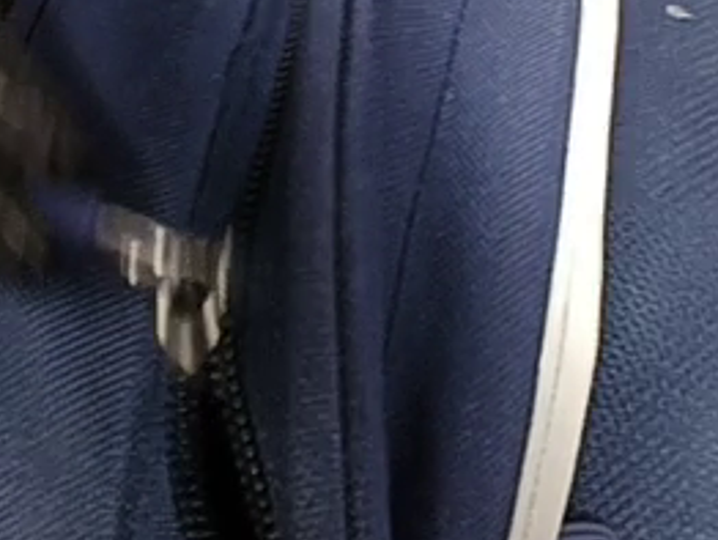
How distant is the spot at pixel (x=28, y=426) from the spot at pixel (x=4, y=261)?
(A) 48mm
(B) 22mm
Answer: B
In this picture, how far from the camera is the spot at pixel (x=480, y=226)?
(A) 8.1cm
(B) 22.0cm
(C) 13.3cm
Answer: C
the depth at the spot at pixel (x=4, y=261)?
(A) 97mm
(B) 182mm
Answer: A
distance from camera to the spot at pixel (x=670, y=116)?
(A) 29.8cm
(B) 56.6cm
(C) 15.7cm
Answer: C
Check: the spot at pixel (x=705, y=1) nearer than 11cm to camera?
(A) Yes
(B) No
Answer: B
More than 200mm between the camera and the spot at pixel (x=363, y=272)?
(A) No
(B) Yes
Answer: A
